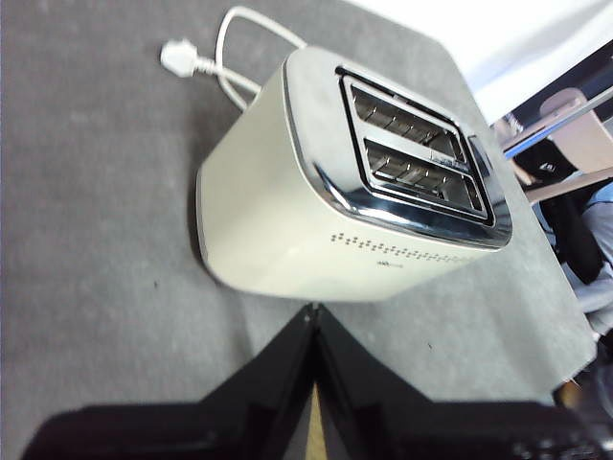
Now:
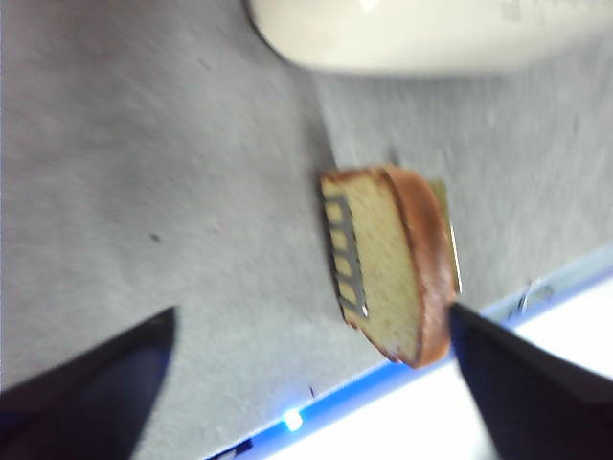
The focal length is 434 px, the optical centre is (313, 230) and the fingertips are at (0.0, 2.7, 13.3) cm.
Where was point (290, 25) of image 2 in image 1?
[234, 260]
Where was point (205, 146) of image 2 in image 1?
[150, 352]
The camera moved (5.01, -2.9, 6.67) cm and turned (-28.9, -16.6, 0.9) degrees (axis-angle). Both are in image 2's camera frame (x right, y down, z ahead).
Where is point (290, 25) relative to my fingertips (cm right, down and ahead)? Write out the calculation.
Match in image 1: (234, 260)
Lens distortion: small
Corrected for the turn = (234, 260) rotated by (28.9, 16.6, -0.9) degrees = (361, 28)
Parallax in x = 361 − 290 = 71 px
Pixels from centre = 361 − 313 = 48 px
Depth = (focal length × move right − pixels from centre × move ahead) ÷ parallax = (434 × 5.01 − 48 × 6.67) ÷ 71 = (2174.34 − 320.16) ÷ 71 = 1854.18 ÷ 71 = 26.1 cm
Right of the camera = (x − centre x) × depth ÷ focal length = (290 − 313) × 26.1 ÷ 434 = -1.4 cm
Down from the camera = (y − centre y) × depth ÷ focal length = (25 − 230) × 26.1 ÷ 434 = -12.3 cm
From the fingertips = (right, down, depth) − fingertips = (-1.4, -12.3, 26.1) − (0.0, 2.7, 13.3) = (-1.4, -15.0, 12.8) cm
Between the fingers? no
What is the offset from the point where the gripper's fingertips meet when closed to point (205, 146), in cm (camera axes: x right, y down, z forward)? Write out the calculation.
Match in image 1: (150, 352)
Lens distortion: small
Corrected for the turn = (150, 352) rotated by (28.9, 16.6, -0.9) degrees = (286, 128)
Parallax in x = 286 − 205 = 81 px
Pixels from centre = 286 − 313 = -27 px
Depth = (focal length × move right − pixels from centre × move ahead) ÷ parallax = (434 × 5.01 − (-27) × 6.67) ÷ 81 = (2174.34 − (-180.09)) ÷ 81 = 2354.43 ÷ 81 = 29.1 cm
Right of the camera = (x − centre x) × depth ÷ focal length = (205 − 313) × 29.1 ÷ 434 = -7.2 cm
Down from the camera = (y − centre y) × depth ÷ focal length = (146 − 230) × 29.1 ÷ 434 = -5.6 cm
From the fingertips = (right, down, depth) − fingertips = (-7.2, -5.6, 29.1) − (0.0, 2.7, 13.3) = (-7.2, -8.3, 15.8) cm
Between the fingers? no
